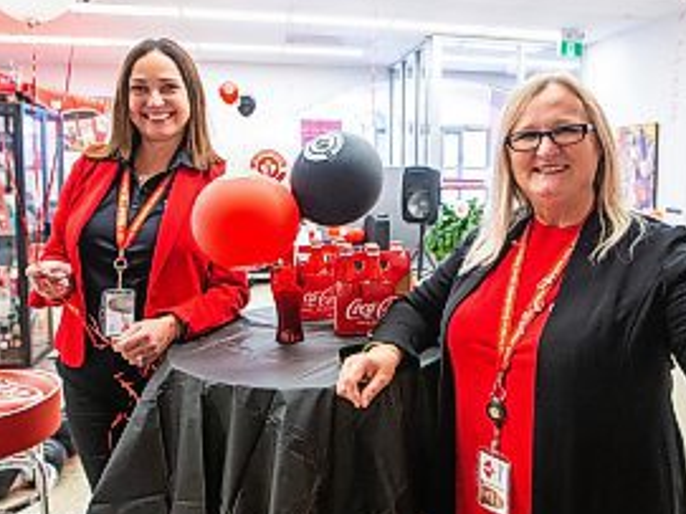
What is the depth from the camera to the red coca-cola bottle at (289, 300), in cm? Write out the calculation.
Edge pixels: (284, 259), (292, 344)
Actual size parallel to the image plane ~ 19.6 cm
Apparent size = sqrt((292 - 284)**2 + (344 - 259)**2) = 85 px
Focal length ~ 610 px
Depth = focal length * actual size / apparent size = 610 * 19.6 / 85 = 140.7 cm
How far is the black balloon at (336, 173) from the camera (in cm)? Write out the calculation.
Edge pixels: (336, 131), (336, 227)
Actual size parallel to the image plane ~ 21.7 cm
Apparent size = 227 - 131 = 96 px
Depth = focal length * actual size / apparent size = 610 * 21.7 / 96 = 137.9 cm
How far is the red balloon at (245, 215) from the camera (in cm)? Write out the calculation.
Edge pixels: (190, 221), (300, 221)
Actual size parallel to the image plane ~ 22.9 cm
Apparent size = 300 - 190 = 110 px
Depth = focal length * actual size / apparent size = 610 * 22.9 / 110 = 127.0 cm
